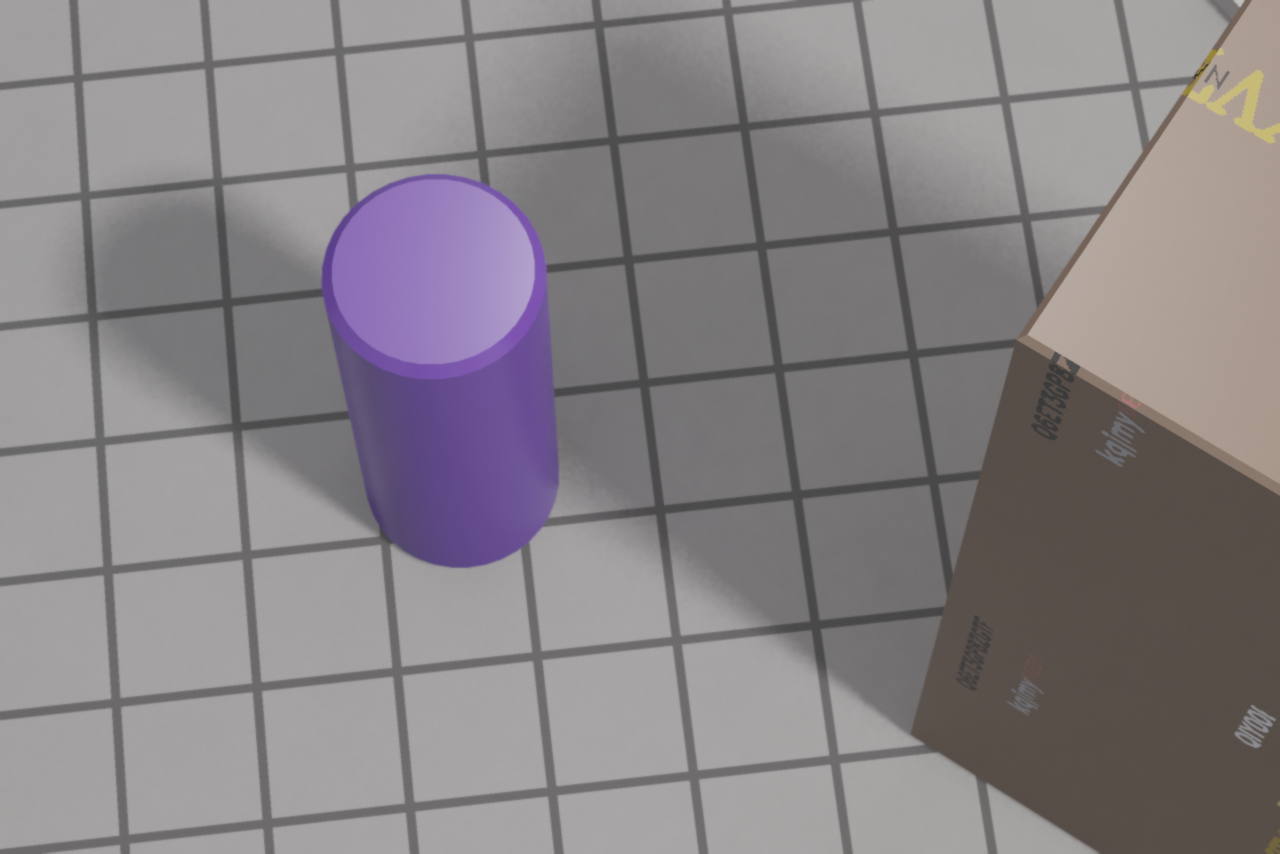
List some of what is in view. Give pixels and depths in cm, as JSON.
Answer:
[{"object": "cylinder", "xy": [446, 366], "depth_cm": 43.0}]

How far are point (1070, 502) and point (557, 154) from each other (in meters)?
0.167

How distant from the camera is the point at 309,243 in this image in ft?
1.711

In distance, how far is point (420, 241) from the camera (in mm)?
436

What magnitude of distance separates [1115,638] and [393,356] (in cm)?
10.0

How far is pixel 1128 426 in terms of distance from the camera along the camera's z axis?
1.162 feet

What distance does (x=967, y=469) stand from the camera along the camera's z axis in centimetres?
50.8

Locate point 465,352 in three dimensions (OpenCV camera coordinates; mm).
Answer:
(-23, -10, 431)

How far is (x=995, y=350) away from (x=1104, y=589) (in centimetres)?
12.2

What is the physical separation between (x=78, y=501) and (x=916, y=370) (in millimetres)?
130

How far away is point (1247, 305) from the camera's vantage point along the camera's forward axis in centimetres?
35.3

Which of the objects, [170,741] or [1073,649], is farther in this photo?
[170,741]

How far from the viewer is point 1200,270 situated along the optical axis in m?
0.355

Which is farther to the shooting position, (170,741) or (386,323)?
(170,741)

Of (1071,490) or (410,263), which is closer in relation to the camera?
(1071,490)

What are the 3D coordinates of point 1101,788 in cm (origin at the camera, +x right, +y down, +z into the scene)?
(6.4, 5.0, 46.0)

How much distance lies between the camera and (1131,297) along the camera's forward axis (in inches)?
13.92

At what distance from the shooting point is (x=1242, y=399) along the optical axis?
0.349 metres
